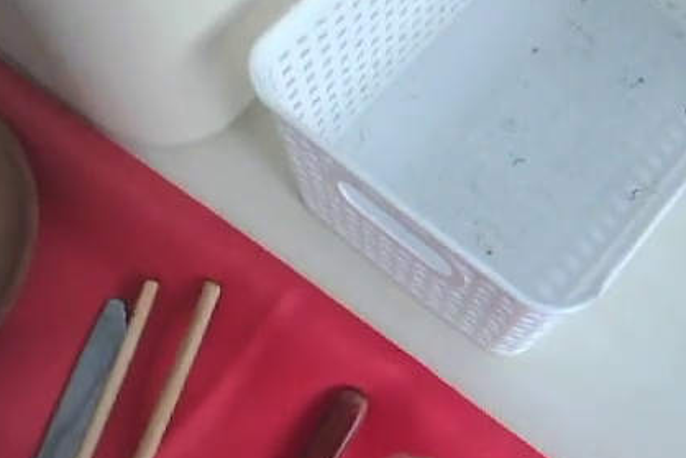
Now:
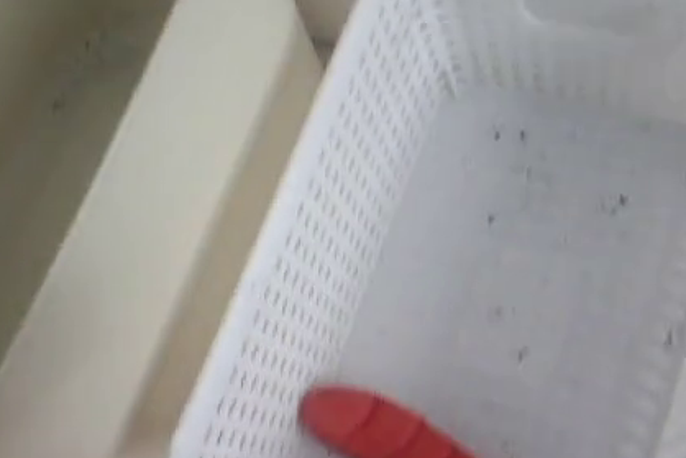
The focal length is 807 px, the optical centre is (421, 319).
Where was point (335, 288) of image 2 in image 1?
[397, 35]
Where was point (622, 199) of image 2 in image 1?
[640, 79]
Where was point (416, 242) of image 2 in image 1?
[466, 42]
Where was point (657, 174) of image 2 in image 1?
[673, 73]
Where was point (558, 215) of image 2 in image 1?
[587, 71]
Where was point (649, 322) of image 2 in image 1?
[624, 176]
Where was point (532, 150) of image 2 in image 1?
[586, 14]
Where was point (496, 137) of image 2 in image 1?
out of view
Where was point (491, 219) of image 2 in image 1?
[533, 51]
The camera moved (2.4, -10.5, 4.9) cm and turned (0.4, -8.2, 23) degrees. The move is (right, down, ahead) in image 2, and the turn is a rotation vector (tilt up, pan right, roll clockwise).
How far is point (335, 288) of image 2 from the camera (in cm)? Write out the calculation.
Same point in image 1: (397, 35)
Lens distortion: small
With the camera's turn undone = (397, 35) rotated by (-0.4, 8.2, -23) degrees = (402, 51)
Disparity in y = 51 - 288 = -237 px
Pixels from centre = 51 - 319 = -268 px
Depth = (focal length · move down - pixels from centre · move ahead) / disparity = (807 · (-10.5) - (-268) · 4.9) / (-237) = (-8473.5 - (-1313.2)) / (-237) = -7160.3 / (-237) = 30.2 cm
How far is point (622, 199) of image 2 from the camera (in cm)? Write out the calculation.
Same point in image 1: (640, 79)
Lens distortion: small
With the camera's turn undone = (640, 79) rotated by (-0.4, 8.2, -23) degrees = (649, -17)
Disparity in y = -17 - 199 = -216 px
Pixels from centre = -17 - 319 = -336 px
Depth = (focal length · move down - pixels from centre · move ahead) / disparity = (807 · (-10.5) - (-336) · 4.9) / (-216) = (-8473.5 - (-1646.4)) / (-216) = -6827.1 / (-216) = 31.6 cm
